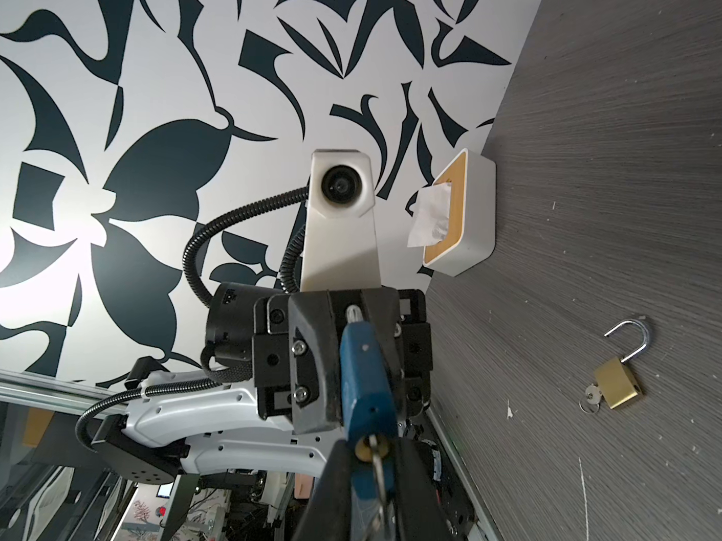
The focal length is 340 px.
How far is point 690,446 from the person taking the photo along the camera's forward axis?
238 mm

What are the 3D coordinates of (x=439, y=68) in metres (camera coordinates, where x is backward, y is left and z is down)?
(-0.657, -0.154, -0.372)

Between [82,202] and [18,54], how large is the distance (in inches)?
8.66

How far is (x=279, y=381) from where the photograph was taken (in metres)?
0.189

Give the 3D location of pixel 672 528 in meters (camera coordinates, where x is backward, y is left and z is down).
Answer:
(-0.236, -0.218, 0.168)

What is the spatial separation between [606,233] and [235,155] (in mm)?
588

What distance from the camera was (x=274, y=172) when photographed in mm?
657

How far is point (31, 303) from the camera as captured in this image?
0.648 meters

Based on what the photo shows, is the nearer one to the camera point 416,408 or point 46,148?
point 416,408

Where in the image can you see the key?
[379,478]

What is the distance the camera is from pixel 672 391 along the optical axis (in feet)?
0.841

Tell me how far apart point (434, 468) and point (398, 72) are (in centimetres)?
69.7

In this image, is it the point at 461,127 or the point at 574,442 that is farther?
the point at 461,127

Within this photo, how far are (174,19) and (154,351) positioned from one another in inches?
22.29

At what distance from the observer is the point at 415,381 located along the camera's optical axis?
195mm

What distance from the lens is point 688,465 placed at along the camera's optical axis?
0.237 m

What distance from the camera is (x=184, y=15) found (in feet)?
1.857

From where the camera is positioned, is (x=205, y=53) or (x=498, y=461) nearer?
(x=498, y=461)
